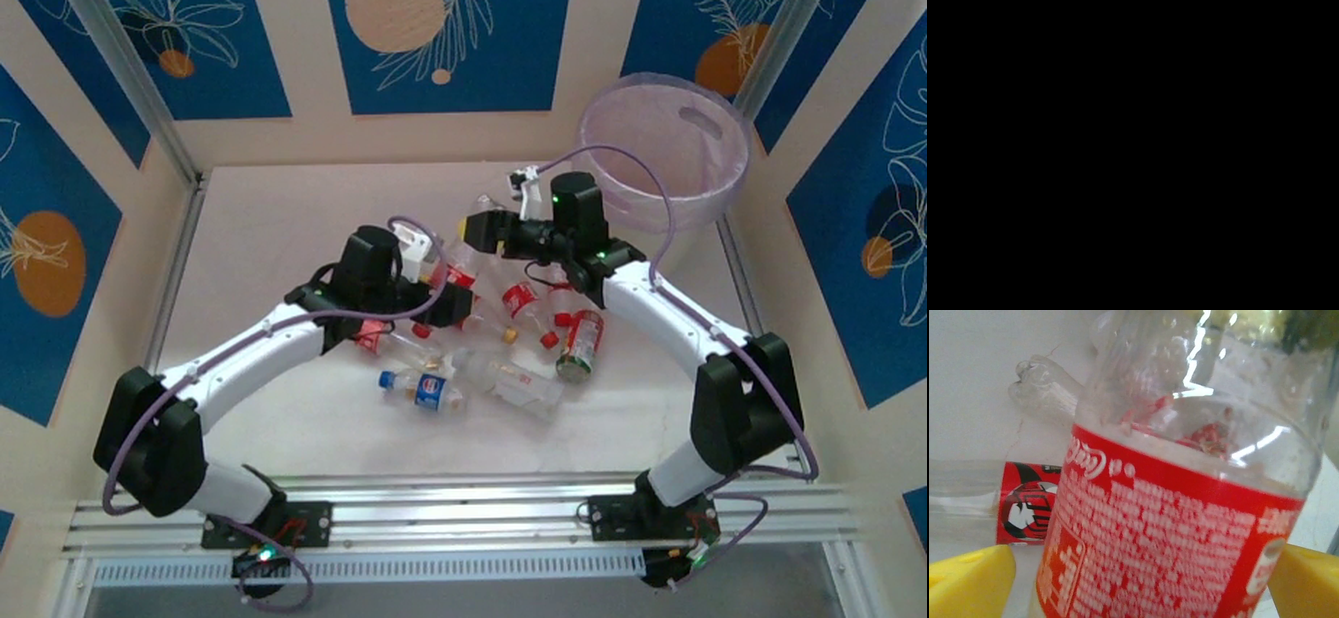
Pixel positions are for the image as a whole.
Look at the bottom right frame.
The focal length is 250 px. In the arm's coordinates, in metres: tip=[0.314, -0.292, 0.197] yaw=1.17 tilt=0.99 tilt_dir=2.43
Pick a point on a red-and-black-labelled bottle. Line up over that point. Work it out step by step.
Red-and-black-labelled bottle: pixel (1026, 510)
Spot straight below the gripper: (1060, 578)
Error right in the picture: about -0.042 m
Error up in the picture: about 0.044 m
Picture right, in the arm's axes = (cos(yaw), sin(yaw)) = (cos(1.17), sin(1.17)) = (0.390, 0.921)
Picture up, in the arm's axes = (-sin(yaw), cos(yaw)) = (-0.921, 0.390)
Move = error right * picture right + error up * picture up = -0.042 * (0.390, 0.921) + 0.044 * (-0.921, 0.390) = (-0.057, -0.022) m
New position = tip + move = (0.314, -0.292) + (-0.057, -0.022) = (0.257, -0.314) m
Distance to move = sqrt((-0.057)^2 + (-0.022)^2) = 0.061 m
Lined up already (within 0.02 m)? 0.061 >= 0.02, so no
